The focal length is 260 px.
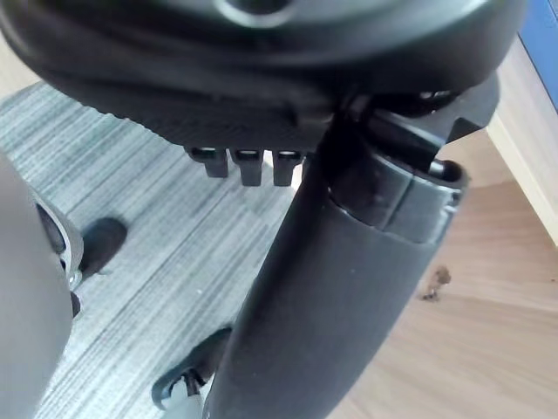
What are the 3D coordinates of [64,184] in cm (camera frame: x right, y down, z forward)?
(-41.2, -7.1, 47.7)

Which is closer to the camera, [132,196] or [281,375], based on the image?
[281,375]

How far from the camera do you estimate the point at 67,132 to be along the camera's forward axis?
483 mm

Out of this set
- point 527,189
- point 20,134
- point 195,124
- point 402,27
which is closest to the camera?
point 402,27

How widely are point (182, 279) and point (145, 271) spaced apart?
7.2 centimetres

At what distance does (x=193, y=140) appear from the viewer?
2.97 inches

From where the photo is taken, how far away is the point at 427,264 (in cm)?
6.4

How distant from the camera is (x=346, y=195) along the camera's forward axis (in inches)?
2.14

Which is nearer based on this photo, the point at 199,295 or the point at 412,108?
the point at 412,108

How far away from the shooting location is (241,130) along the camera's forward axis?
0.066 metres

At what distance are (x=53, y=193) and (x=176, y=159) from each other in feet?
0.721

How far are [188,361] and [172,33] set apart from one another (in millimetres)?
610

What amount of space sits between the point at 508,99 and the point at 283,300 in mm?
364

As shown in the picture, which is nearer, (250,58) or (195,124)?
(250,58)

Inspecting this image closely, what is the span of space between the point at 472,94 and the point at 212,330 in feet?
2.009

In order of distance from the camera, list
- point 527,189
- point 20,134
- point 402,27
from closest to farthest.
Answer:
point 402,27, point 527,189, point 20,134

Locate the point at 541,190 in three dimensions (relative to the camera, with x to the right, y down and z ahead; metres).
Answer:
(0.300, -0.039, 0.310)

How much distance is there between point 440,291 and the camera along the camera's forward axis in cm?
62.9

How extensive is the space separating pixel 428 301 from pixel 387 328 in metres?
0.669

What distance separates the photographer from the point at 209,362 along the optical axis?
1.734 feet

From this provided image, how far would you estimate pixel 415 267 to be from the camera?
6.1cm

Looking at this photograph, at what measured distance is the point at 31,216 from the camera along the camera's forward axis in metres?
0.165

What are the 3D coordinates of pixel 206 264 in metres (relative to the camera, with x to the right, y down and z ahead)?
(-0.184, 0.089, 0.573)
